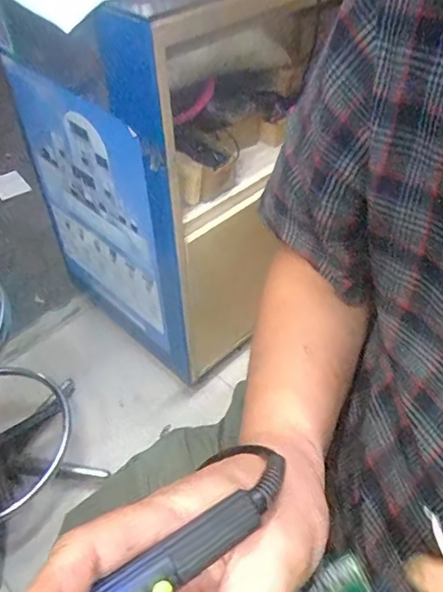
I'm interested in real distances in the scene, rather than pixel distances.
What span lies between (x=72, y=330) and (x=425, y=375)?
4.560ft

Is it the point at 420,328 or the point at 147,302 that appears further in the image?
the point at 147,302

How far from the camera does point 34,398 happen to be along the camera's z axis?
4.367ft

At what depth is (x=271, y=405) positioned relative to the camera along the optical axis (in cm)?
30.9

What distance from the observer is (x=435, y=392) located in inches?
12.45

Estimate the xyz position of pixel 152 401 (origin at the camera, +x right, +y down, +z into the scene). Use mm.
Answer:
(-175, 267, 1288)

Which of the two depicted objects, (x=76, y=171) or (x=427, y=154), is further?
(x=76, y=171)

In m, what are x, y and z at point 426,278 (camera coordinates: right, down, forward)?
(0.123, -0.011, 0.298)

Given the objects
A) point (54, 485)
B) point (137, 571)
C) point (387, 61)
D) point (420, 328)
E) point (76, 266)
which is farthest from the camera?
point (76, 266)

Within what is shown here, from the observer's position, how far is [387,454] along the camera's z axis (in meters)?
0.34

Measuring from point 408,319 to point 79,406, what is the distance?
1.10m

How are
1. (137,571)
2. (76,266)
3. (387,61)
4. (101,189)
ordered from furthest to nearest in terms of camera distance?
(76,266)
(101,189)
(387,61)
(137,571)

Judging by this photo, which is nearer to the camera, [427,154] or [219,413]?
[427,154]

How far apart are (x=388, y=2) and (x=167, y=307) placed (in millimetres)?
900

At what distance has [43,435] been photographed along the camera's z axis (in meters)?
1.19

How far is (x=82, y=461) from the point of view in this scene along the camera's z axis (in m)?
1.17

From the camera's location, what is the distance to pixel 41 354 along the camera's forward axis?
5.044ft

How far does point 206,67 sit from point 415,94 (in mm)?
733

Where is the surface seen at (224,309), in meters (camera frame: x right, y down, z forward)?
(0.008, 0.033, 1.228)

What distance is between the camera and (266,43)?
3.419ft

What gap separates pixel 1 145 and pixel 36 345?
139.9 centimetres

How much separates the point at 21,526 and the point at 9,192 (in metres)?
2.01

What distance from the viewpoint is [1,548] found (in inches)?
41.39
